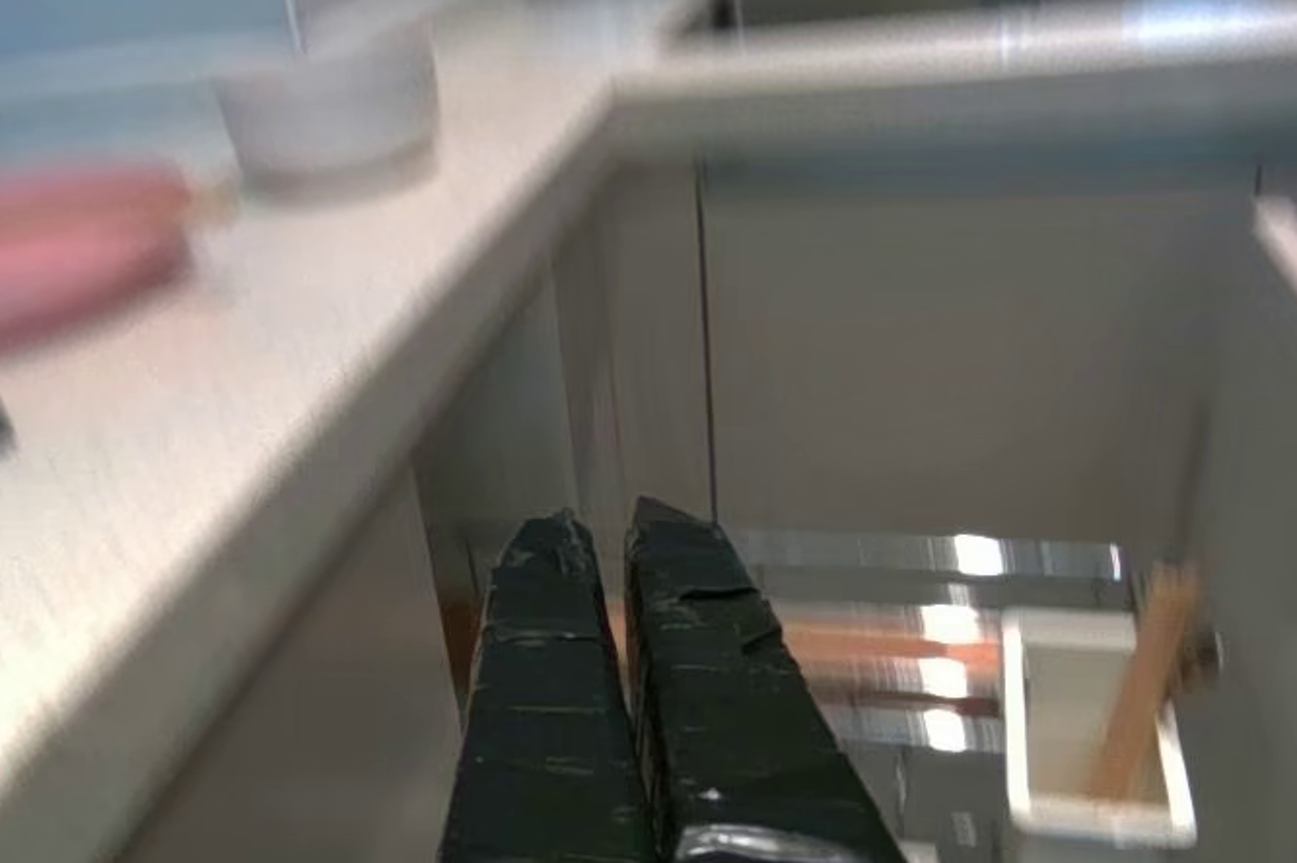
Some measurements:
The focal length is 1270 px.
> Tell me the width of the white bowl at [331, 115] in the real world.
Approximately 5.6 centimeters.
